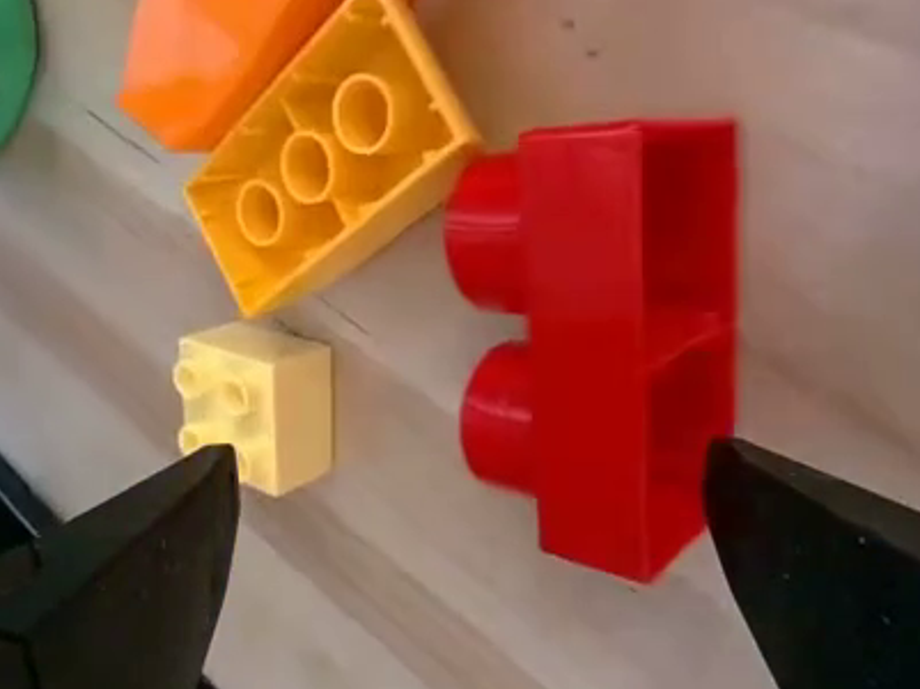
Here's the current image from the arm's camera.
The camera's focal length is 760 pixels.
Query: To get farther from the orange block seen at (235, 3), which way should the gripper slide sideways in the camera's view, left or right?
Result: right
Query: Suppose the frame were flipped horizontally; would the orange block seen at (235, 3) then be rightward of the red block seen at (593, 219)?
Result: yes
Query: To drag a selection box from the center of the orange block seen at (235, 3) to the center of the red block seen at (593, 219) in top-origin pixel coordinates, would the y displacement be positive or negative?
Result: positive
